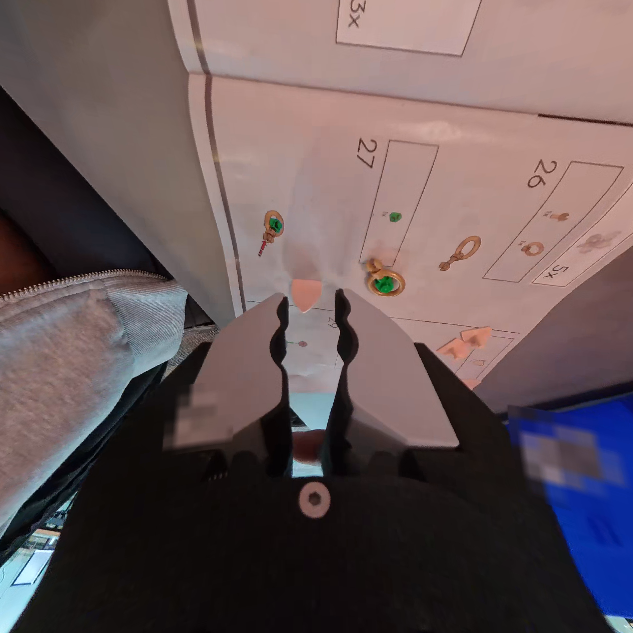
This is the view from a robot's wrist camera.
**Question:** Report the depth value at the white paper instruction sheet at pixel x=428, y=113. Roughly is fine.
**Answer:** 4 in

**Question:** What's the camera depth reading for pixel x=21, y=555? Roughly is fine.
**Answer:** 116 in

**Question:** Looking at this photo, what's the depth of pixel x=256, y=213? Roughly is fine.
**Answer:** 5 in

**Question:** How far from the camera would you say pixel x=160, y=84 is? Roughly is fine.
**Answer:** 4 in

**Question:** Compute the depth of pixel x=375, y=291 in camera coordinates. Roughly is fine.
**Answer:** 6 in

